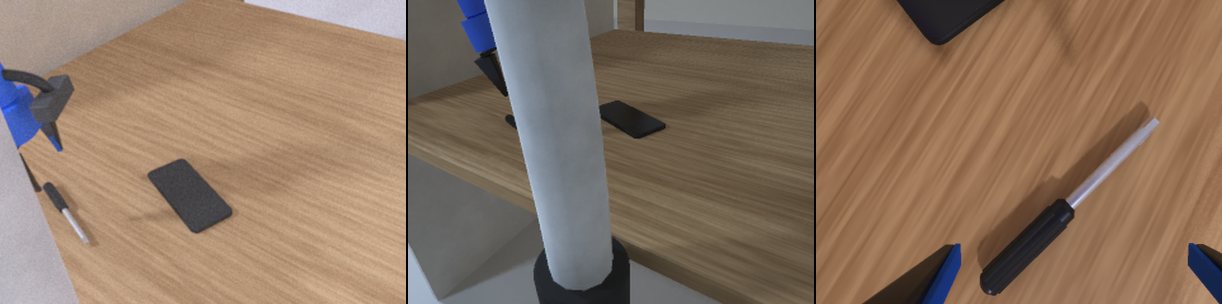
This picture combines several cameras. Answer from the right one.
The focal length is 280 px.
Operator: Would the gripper still be short of the screwdriver after advancing 95 mm in the direction it points? True or false?
Robot: False
Operator: The gripper needs to line up with the screwdriver; what side-to-side move does that take?
Robot: 3 mm left, roughly.
